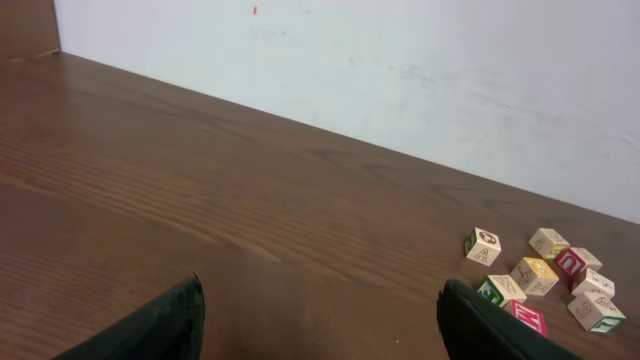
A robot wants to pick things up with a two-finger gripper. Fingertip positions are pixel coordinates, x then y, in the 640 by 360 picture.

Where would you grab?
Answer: [[458, 244], [498, 259]]

